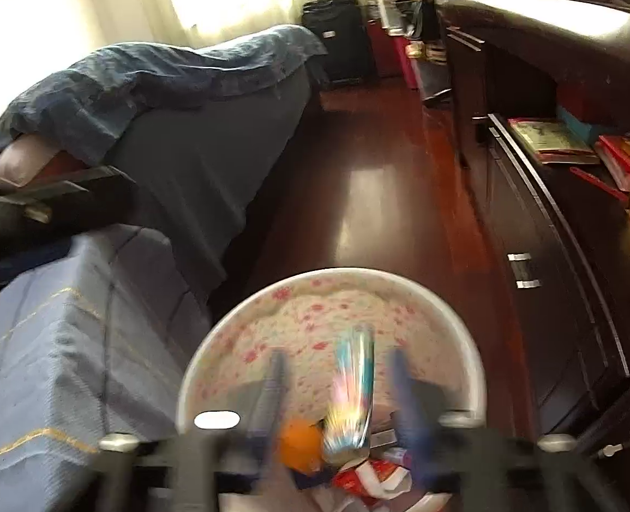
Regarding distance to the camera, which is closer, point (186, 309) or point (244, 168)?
point (186, 309)

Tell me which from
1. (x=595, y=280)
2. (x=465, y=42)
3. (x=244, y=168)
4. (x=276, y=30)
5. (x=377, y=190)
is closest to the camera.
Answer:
(x=595, y=280)

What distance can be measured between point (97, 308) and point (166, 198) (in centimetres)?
39.1

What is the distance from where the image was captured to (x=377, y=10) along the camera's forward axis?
2024 millimetres

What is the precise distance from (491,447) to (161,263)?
1.775 ft

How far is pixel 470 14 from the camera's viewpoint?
49.5cm

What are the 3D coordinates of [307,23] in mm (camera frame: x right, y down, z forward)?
(-85, -1727, 2042)

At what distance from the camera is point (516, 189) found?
1.655 feet

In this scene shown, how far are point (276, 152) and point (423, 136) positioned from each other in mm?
680

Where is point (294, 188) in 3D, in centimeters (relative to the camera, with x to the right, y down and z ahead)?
(-8.4, -26.8, 132.1)

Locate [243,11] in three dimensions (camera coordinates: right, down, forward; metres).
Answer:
(-0.645, -2.098, 2.255)

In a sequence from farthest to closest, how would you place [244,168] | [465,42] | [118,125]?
[244,168] → [465,42] → [118,125]

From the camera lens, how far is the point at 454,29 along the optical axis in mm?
705

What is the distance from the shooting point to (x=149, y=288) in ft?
1.598

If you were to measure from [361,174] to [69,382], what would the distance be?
1.218 meters

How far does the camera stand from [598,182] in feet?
1.173

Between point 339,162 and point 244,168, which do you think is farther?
point 339,162

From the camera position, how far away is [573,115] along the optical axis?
0.445m

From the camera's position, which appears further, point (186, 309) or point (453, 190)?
point (453, 190)

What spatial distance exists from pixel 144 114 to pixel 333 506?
739mm

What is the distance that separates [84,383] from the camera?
202 mm

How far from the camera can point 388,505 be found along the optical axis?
29.7 centimetres

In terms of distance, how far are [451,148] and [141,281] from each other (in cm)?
124.6
